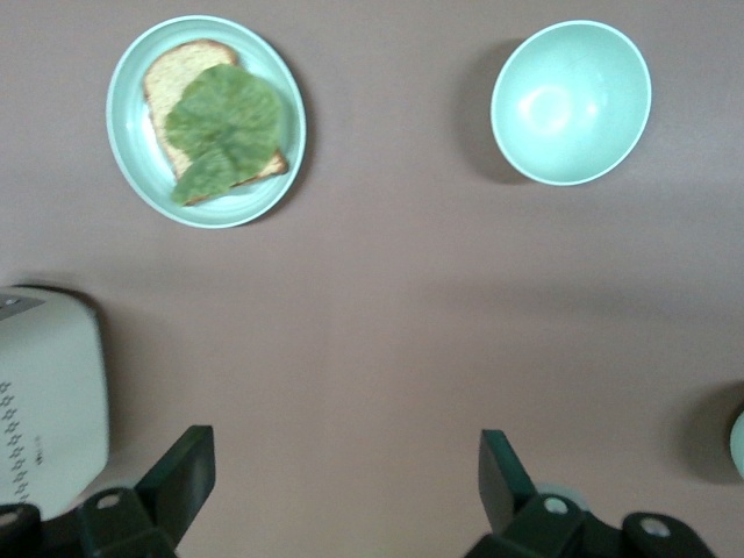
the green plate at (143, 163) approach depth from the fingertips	12.2 inches.
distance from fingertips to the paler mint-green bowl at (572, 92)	15.9 inches.
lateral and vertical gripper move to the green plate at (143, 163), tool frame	Left by 9.0 inches, up by 6.3 inches.
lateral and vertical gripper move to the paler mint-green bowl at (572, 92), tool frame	Right by 7.7 inches, up by 8.6 inches.
